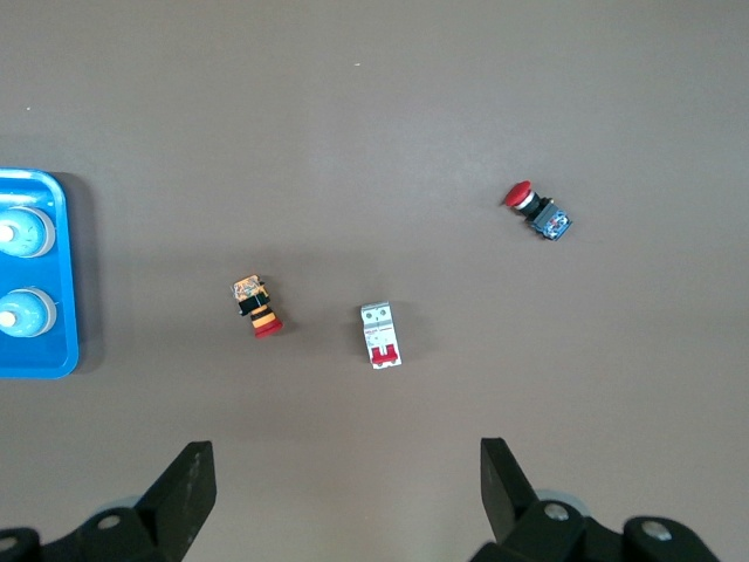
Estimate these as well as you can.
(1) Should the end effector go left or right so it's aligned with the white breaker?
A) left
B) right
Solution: B
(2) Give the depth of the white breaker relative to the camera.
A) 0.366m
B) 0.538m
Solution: B
